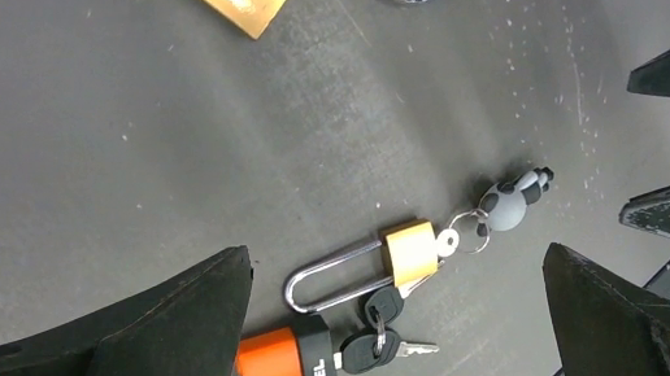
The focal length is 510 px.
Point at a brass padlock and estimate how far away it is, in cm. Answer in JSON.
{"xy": [409, 244], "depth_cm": 25.8}
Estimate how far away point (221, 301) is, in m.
0.126
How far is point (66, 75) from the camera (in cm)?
18.2
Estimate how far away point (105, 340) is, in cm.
8.0
